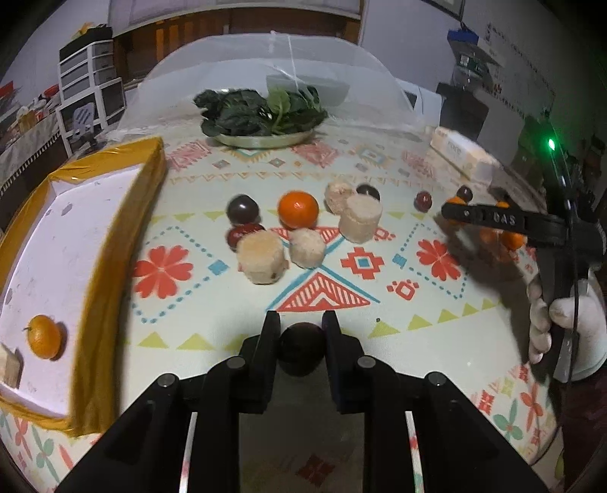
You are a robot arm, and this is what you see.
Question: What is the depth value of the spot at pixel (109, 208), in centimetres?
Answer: 19.4 centimetres

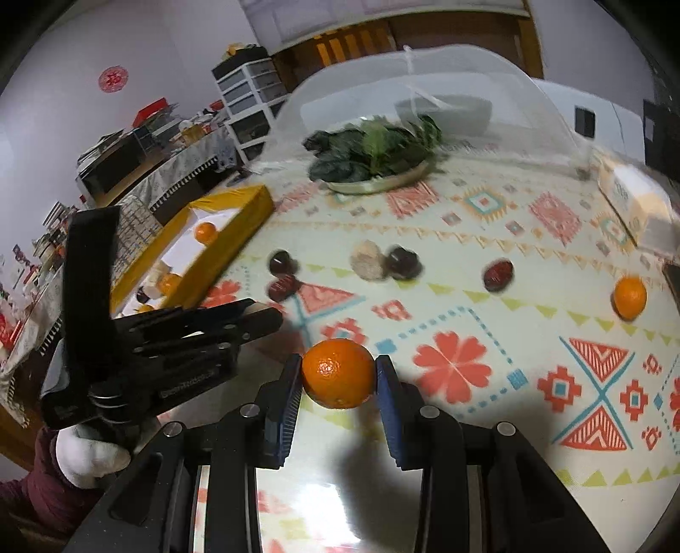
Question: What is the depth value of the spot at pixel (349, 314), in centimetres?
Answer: 21.3 centimetres

